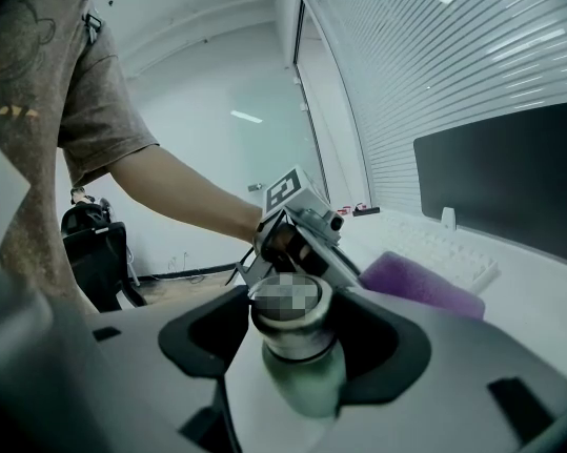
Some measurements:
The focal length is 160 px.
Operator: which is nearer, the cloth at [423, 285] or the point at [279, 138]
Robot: The cloth at [423, 285].
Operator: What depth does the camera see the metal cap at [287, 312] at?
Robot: 9.3 cm.
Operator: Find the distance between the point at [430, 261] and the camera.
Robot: 20.7 cm.
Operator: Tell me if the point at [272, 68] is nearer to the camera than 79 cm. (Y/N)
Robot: N.
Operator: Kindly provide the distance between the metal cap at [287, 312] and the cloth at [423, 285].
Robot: 8.8 cm.
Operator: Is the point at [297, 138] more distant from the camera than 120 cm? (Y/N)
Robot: Y.
